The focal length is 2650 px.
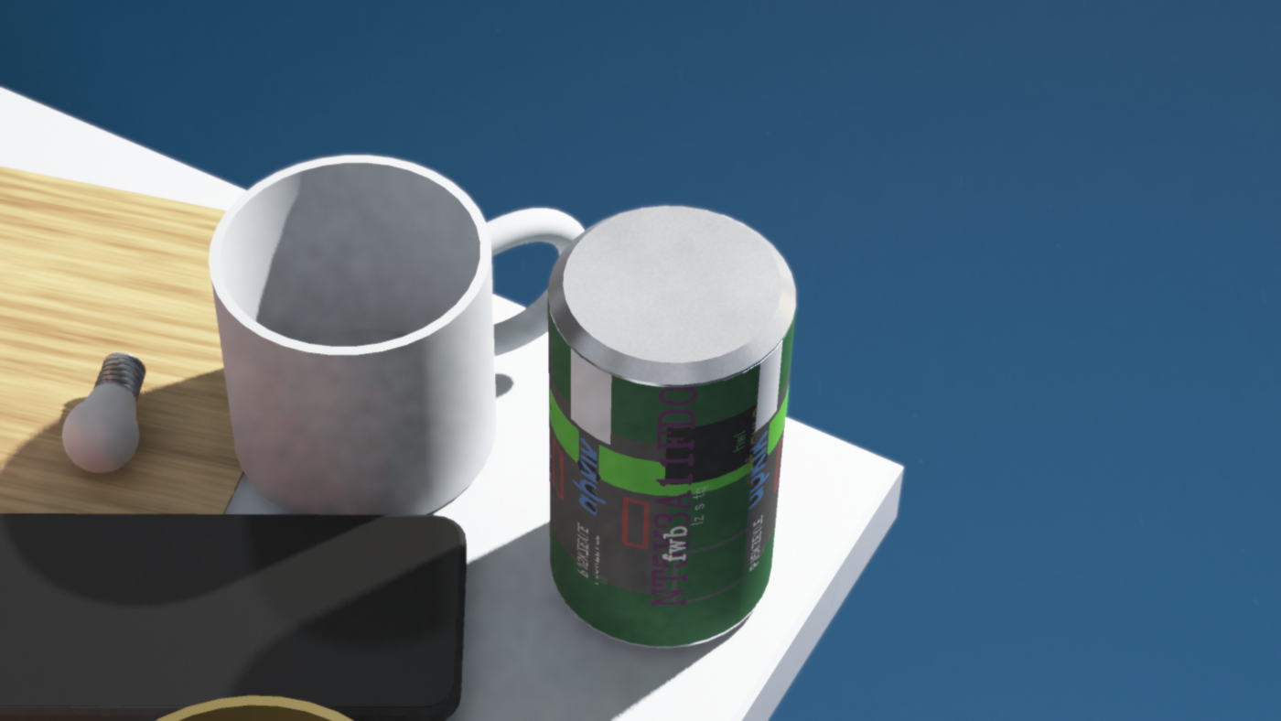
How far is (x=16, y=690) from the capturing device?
74.5 centimetres

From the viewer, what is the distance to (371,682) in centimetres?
75.0

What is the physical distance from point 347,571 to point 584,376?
12.3 cm

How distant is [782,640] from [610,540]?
7.1 centimetres

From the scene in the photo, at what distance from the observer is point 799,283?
2.079 meters

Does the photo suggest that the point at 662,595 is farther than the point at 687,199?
No

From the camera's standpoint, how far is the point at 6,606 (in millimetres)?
765

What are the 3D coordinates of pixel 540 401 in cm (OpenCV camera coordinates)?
(-3.2, 1.3, 83.6)

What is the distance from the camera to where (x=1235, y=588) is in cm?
188.2

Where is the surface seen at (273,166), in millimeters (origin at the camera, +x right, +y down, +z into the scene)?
(-299, -158, 2157)

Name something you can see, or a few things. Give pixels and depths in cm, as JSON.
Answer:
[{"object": "can", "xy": [666, 422], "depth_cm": 69.4}, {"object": "bulb", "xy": [107, 417], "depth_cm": 79.6}]

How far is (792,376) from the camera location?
6.600 ft

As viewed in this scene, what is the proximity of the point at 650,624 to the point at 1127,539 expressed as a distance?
3.954 ft

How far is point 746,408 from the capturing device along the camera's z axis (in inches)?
27.54

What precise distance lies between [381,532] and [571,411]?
103mm

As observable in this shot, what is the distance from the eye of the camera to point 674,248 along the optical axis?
0.711 metres

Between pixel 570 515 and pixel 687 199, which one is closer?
pixel 570 515

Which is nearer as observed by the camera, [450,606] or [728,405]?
[728,405]
